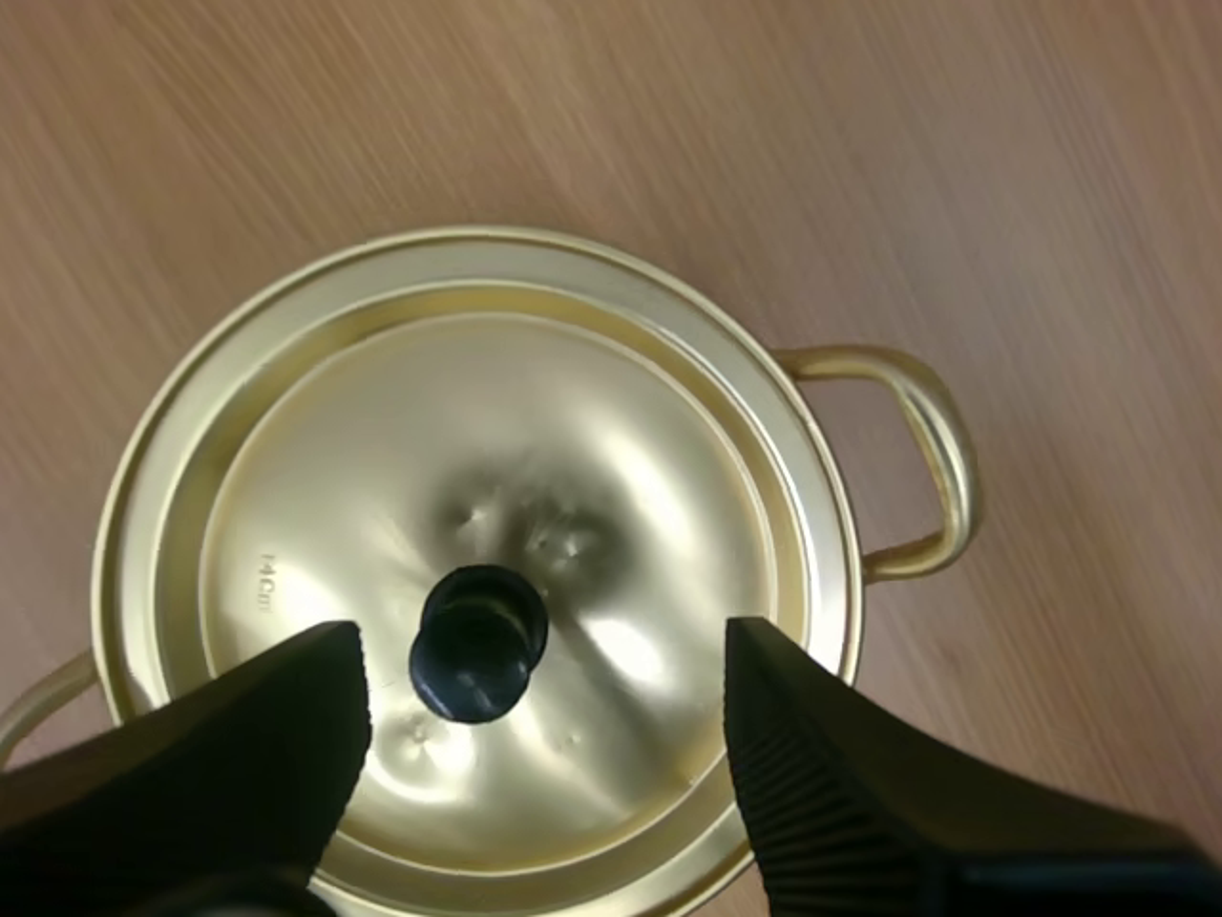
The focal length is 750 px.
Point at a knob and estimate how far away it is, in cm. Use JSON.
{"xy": [480, 644], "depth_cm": 14.0}
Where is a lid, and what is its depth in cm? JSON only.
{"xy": [575, 440], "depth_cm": 16.5}
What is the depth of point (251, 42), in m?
0.21
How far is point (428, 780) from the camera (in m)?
0.17
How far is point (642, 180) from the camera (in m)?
0.23
